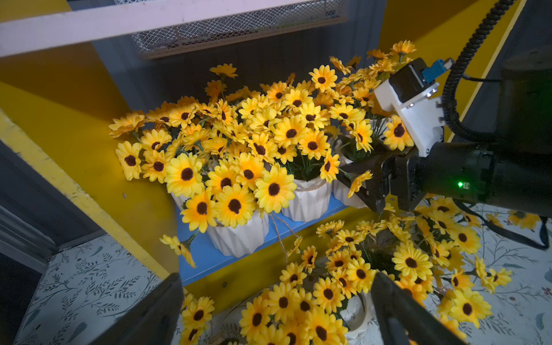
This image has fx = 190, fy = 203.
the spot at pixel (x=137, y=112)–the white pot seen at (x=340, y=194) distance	0.300 m
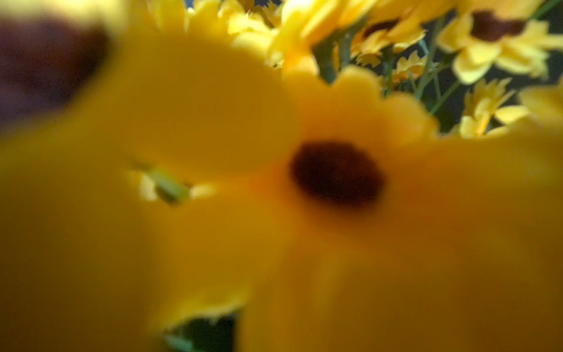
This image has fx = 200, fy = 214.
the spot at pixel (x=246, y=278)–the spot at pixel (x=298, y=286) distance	0.018 m
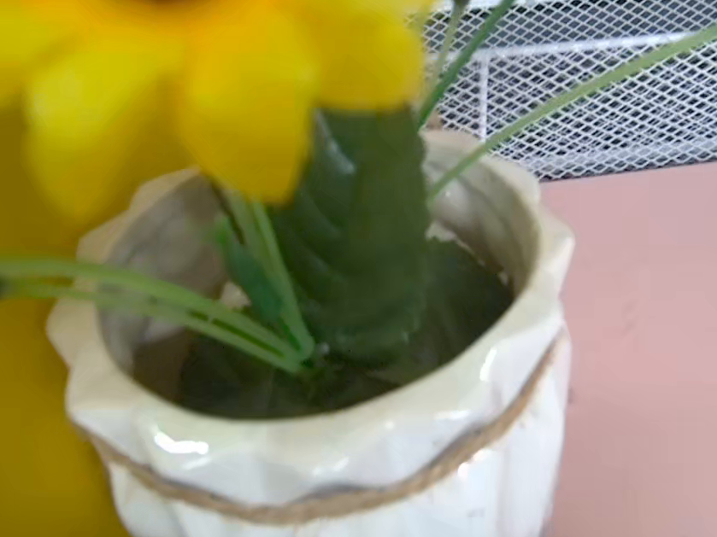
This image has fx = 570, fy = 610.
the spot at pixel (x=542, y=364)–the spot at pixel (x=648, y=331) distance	0.111 m
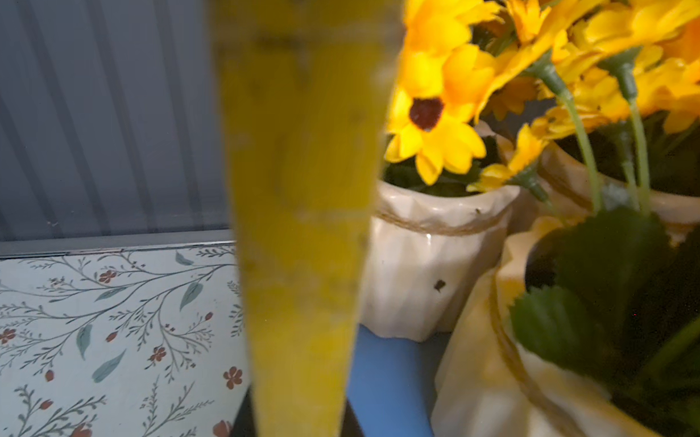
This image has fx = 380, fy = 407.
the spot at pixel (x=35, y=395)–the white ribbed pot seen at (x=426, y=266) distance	0.323 m
